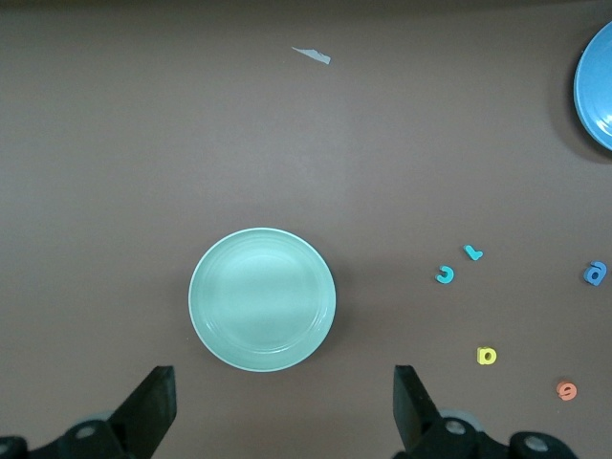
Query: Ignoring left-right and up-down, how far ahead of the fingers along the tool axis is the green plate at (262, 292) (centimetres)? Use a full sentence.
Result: Ignoring sideways offset, the green plate at (262, 292) is ahead of the fingertips along the approach axis by 35 centimetres.
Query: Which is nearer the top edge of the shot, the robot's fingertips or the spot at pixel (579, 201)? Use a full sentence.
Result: The spot at pixel (579, 201) is nearer the top of the shot than the robot's fingertips.
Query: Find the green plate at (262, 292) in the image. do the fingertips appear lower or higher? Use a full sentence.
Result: The fingertips are lower in the image.
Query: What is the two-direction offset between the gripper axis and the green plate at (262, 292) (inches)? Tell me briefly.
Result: It's 2 inches left and 2 inches down.
